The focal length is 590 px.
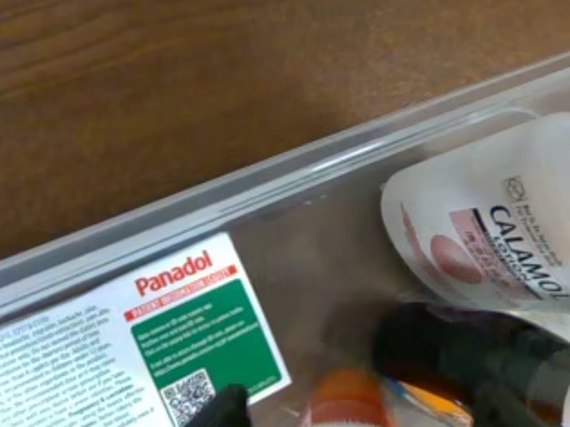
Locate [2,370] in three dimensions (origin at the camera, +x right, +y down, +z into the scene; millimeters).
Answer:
(-72, 40, 163)

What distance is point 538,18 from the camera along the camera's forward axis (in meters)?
0.256

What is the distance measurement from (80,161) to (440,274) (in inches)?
5.00

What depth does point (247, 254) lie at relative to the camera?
0.212 m

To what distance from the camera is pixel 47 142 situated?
0.662 feet

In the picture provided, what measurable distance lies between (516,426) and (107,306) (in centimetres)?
12.5

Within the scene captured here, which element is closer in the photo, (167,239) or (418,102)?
(167,239)

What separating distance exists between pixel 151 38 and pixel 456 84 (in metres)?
0.123

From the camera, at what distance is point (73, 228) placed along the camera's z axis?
0.660 ft

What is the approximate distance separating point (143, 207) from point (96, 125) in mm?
31

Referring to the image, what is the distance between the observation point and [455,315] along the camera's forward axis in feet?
0.584

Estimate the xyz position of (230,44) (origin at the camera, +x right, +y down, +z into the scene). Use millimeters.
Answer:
(-19, -62, 219)

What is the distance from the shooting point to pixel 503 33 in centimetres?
25.0

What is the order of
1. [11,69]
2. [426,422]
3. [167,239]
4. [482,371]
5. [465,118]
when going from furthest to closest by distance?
[426,422] > [11,69] > [167,239] > [482,371] > [465,118]

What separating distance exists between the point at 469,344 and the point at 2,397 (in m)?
0.125

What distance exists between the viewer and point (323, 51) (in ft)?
0.749

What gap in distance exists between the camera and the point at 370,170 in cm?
22.5

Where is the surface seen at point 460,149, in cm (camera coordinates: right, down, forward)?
(5.1, -1.9, 16.6)

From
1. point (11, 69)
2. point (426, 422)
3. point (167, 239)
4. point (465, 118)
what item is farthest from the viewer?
point (426, 422)

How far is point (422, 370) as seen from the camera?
0.176m

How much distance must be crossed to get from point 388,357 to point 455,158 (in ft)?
0.247

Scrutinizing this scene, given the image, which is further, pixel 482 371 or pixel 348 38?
pixel 348 38
